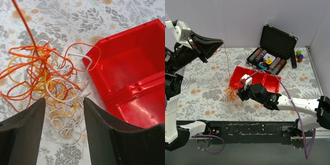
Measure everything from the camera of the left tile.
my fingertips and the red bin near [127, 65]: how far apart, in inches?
10.0 inches
